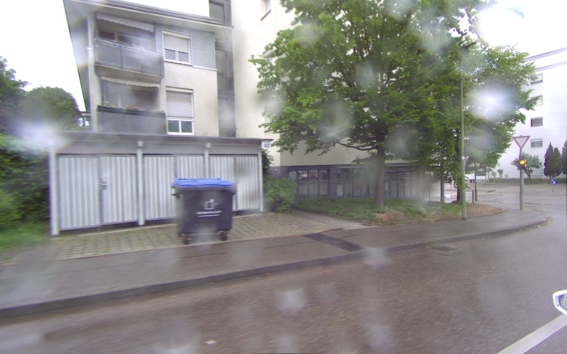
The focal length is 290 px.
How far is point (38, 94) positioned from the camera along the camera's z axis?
26.1m

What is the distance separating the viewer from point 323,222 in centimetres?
828

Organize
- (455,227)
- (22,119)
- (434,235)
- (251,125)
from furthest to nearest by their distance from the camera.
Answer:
(22,119)
(251,125)
(455,227)
(434,235)

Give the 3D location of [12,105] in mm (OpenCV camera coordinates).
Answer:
(-25710, -6632, 27366)

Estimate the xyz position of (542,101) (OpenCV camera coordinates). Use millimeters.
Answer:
(33986, -9835, 38411)

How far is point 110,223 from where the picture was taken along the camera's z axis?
7.71m

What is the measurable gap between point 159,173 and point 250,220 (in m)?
2.73

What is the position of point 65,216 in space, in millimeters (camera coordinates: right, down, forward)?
(-5003, 811, 6605)

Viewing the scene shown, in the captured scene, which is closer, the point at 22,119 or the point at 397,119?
the point at 397,119

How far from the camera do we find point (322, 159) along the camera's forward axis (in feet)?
49.6

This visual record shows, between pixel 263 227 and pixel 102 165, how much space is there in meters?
4.14

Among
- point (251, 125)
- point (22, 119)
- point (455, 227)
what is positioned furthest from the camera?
point (22, 119)

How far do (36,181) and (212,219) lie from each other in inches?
223

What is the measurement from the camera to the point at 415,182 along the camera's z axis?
65.2 ft

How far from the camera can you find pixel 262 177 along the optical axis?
37.6 feet

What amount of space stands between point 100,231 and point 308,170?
10.2 meters

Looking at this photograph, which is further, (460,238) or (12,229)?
(460,238)

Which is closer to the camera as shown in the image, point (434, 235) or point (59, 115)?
point (434, 235)

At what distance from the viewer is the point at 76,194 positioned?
26.9ft

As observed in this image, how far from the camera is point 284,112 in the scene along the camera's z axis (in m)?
9.48

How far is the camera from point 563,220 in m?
11.3

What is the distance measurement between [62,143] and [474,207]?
14280 mm

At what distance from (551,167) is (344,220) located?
132ft
